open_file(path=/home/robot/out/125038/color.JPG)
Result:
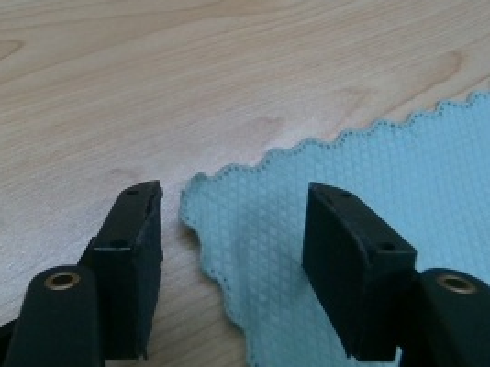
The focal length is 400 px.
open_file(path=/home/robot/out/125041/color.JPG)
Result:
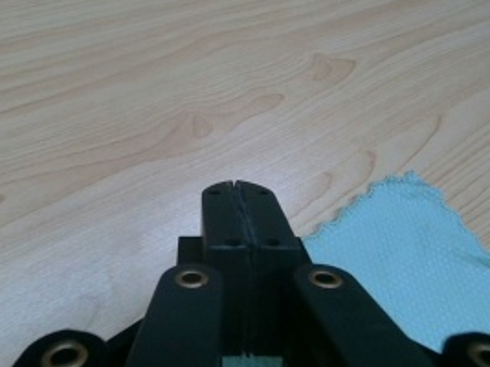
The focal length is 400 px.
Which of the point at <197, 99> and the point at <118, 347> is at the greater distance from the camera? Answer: point at <197, 99>
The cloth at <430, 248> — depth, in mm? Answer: 210
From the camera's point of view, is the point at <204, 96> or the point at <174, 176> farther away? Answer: point at <204, 96>
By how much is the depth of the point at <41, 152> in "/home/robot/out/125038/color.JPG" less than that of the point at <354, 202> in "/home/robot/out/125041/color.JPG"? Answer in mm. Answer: 101
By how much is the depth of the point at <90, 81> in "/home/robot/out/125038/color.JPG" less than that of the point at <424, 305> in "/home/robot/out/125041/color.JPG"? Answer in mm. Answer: 63
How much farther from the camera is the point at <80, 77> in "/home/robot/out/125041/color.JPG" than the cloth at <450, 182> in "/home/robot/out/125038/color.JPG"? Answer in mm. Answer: 77
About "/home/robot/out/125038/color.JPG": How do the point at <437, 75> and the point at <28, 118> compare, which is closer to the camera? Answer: point at <28, 118>
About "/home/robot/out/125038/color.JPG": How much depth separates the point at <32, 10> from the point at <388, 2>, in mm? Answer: 37
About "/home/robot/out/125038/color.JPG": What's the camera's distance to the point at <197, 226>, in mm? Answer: 113
